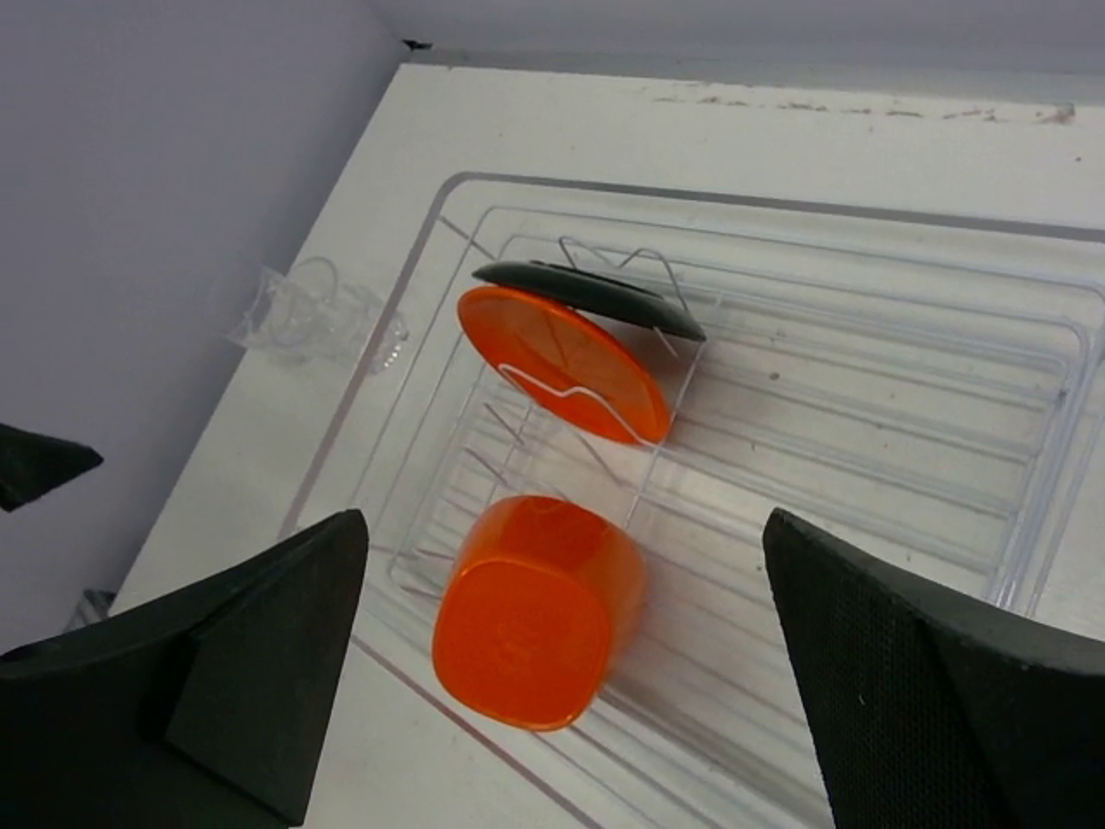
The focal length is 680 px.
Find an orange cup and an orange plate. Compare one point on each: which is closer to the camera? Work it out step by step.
Orange cup: at (543, 600), depth ≈ 32.2 cm
Orange plate: at (520, 329), depth ≈ 40.3 cm
Compare the depths: 32.2 < 40.3
Closer: orange cup
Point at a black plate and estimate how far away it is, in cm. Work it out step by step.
Position in the image: (584, 292)
Opposite edges: (487, 266), (695, 320)
Span in the image = √((695 - 487)² + (320 - 266)²) = 215 px
True span ≈ 12.4 cm
Distance = focal length · true span / span in the image = 680 · 12.4 / 215 = 39.2 cm
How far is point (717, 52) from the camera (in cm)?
53.9
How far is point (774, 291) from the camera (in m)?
0.45
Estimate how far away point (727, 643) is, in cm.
39.5
